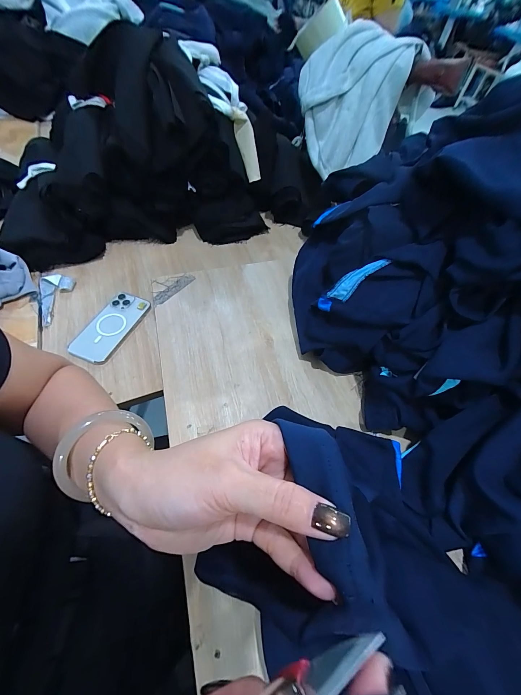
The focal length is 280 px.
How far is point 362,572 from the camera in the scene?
121 mm

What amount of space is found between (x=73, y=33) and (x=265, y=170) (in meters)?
1.061

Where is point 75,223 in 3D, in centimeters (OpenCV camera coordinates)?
(-39.1, -26.2, 59.6)

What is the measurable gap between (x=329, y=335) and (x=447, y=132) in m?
0.287

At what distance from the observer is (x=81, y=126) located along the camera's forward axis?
594 millimetres

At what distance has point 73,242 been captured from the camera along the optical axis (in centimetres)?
61.9

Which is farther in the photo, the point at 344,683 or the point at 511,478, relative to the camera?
the point at 511,478

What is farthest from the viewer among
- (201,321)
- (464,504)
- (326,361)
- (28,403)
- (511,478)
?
(201,321)

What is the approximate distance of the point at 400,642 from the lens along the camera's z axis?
24.0 cm

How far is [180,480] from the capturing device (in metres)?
0.145

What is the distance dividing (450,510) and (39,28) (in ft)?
5.418

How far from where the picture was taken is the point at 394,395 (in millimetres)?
394

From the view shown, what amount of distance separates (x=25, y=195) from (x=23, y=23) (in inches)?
30.48

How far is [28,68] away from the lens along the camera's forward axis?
88.6 cm

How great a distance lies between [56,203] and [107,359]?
1.165 feet

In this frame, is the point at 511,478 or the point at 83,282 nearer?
the point at 511,478

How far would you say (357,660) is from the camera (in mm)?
99

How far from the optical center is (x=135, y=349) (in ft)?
1.765

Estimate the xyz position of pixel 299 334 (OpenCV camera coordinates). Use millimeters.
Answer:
(67, -22, 487)

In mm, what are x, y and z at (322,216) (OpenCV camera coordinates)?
(105, -220, 476)

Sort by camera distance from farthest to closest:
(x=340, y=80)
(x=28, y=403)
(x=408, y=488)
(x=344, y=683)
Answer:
(x=340, y=80) → (x=408, y=488) → (x=28, y=403) → (x=344, y=683)

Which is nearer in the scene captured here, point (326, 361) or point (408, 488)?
point (408, 488)

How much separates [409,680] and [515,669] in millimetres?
104
